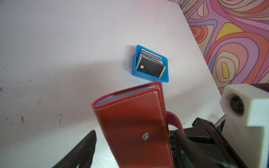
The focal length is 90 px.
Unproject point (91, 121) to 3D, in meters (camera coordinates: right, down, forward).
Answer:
(-0.103, 0.084, 0.218)

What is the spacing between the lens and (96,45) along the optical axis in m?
0.282

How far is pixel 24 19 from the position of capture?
21.9 centimetres

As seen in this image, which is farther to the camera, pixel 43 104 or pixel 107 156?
pixel 107 156

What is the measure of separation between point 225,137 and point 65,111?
28.5 cm

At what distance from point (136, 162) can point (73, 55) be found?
261 mm

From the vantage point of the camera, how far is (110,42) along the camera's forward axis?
1.009ft

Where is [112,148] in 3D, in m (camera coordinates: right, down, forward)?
(-0.021, 0.059, 0.089)

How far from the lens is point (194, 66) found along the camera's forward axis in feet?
1.634

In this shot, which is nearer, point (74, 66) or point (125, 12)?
point (74, 66)

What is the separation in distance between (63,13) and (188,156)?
39.2cm

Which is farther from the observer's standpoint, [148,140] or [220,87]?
[220,87]

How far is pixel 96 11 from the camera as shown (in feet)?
1.051

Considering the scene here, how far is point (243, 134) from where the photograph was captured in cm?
10.3

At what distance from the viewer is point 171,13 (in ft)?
1.856

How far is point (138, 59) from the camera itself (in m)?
0.284

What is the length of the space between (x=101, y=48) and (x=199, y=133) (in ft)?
0.972
